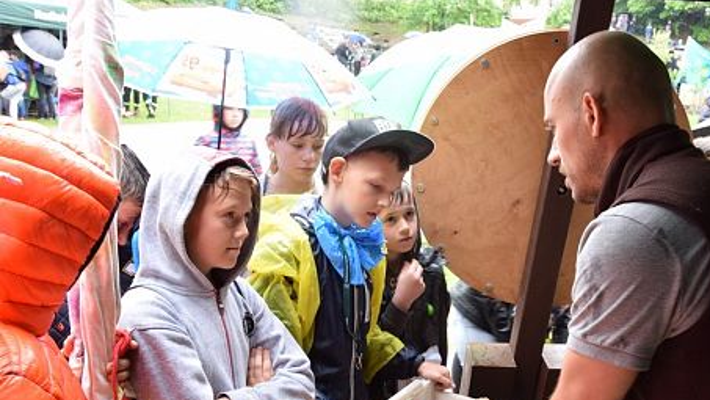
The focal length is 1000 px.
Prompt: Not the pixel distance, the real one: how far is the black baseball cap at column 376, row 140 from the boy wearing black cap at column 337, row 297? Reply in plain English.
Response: 0.38 meters

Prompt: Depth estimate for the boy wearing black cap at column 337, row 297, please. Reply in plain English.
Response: 2.31 meters.

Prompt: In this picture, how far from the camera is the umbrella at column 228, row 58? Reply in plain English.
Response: The umbrella at column 228, row 58 sits about 3.33 meters away.

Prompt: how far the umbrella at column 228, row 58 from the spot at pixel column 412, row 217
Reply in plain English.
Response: Roughly 1.05 meters.

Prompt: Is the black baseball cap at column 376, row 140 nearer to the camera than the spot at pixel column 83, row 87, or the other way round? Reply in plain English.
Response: The spot at pixel column 83, row 87 sits closer.

